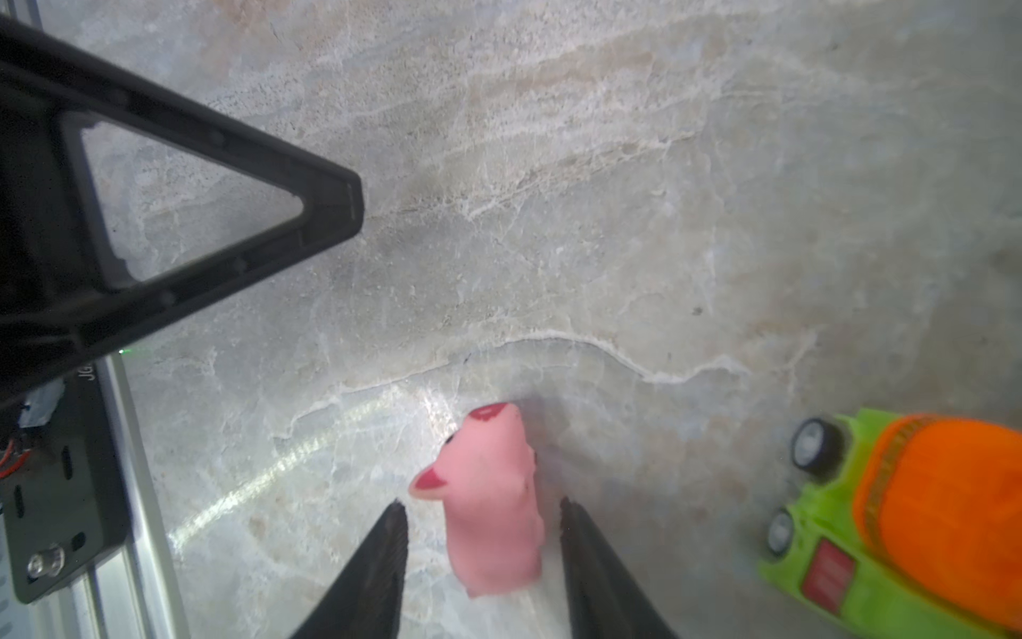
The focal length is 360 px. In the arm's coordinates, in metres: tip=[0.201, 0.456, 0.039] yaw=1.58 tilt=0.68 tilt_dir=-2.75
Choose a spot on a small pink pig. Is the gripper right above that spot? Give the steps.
Small pink pig: pixel (490, 498)
Where the gripper would land: (479, 523)
Error right in the picture ≈ 0.005 m
Error up in the picture ≈ 0.008 m
Picture right, in the arm's axes = (cos(yaw), sin(yaw)) = (cos(1.58), sin(1.58)) = (-0.009, 1.000)
Picture up, in the arm's axes = (-sin(yaw), cos(yaw)) = (-1.000, -0.009)
Move = error right * picture right + error up * picture up = 0.005 * (-0.009, 1.000) + 0.008 * (-1.000, -0.009) = (-0.008, 0.005) m
Goal = tip + move = (0.201, 0.456) + (-0.008, 0.005) = (0.193, 0.461) m
Length of the move = sqrt((-0.008)^2 + 0.005^2) = 0.009 m
Lined up (within 0.02 m)? 0.009 < 0.02, so yes
